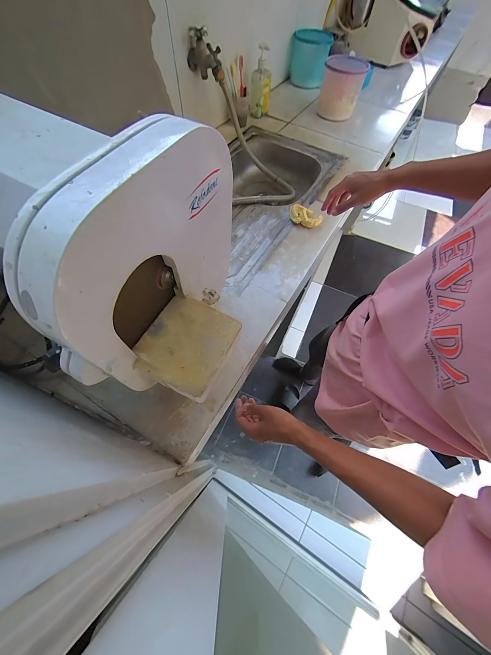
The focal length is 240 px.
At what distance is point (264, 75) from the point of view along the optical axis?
2.949 ft

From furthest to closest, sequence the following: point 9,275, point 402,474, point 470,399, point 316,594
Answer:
point 316,594 → point 402,474 → point 470,399 → point 9,275

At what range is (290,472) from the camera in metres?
1.157

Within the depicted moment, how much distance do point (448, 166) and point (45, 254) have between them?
599 millimetres

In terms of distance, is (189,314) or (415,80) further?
(415,80)

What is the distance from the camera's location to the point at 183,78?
29.31 inches

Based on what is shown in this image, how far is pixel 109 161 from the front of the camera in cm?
19.9

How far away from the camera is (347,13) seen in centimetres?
128.6

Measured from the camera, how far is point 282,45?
109.1cm

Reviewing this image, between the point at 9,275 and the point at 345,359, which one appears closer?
the point at 9,275

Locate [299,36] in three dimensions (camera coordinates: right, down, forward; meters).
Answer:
(0.235, -1.279, 1.068)

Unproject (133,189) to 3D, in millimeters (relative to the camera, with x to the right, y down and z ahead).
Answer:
(-93, -114, 201)

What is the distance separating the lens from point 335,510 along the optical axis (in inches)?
42.98

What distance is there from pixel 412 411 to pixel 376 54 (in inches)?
74.23

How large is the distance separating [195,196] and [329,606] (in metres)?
1.307

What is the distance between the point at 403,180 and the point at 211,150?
392mm

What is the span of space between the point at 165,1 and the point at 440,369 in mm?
988

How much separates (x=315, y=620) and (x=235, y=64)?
1942 millimetres

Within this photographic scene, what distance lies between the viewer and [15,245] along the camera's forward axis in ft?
0.579

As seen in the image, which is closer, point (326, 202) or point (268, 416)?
point (268, 416)

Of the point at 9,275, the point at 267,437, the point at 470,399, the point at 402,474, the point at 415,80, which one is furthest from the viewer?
the point at 415,80

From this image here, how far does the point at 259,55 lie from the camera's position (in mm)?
874

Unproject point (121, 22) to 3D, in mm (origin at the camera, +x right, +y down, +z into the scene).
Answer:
(-268, -658, 525)
